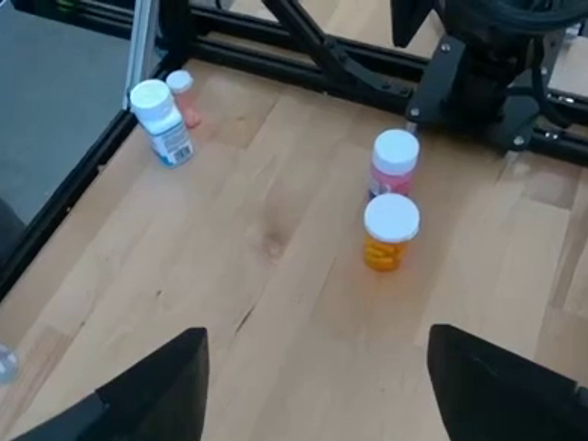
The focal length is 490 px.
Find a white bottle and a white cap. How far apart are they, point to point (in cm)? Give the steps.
White bottle: at (150, 97), depth ≈ 47.2 cm
White cap: at (392, 216), depth ≈ 40.4 cm
Offset across the image ≈ 25.1 cm
Depth offset = 47.2 - 40.4 = 6.8 cm
Distance = √(offset across the image² + depth offset²) = √(25.1² + 6.8²) = 26.0 cm
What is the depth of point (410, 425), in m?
0.389
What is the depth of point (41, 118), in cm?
181.2
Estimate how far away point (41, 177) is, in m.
1.669
